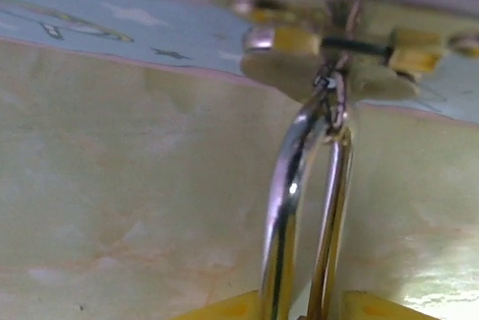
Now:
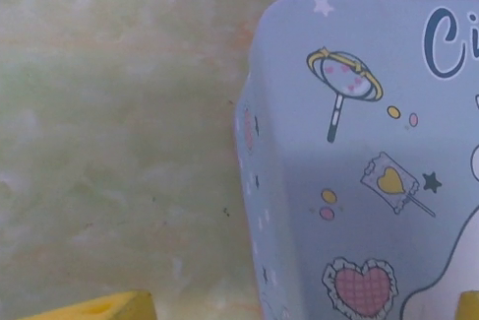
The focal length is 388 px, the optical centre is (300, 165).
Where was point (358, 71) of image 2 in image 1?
out of view
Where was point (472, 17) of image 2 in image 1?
out of view
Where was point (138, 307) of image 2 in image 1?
on the gripper
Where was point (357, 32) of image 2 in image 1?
out of view
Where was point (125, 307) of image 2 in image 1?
on the gripper
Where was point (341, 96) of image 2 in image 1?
out of view
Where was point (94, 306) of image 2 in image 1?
on the gripper
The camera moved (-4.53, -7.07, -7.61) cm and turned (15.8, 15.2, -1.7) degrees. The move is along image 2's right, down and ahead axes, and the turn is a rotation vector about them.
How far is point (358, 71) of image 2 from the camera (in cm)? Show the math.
In image 1: out of view, so can't triangulate
Depth ≈ 10.5 cm
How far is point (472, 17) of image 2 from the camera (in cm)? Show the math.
In image 1: out of view, so can't triangulate
Depth ≈ 12.2 cm
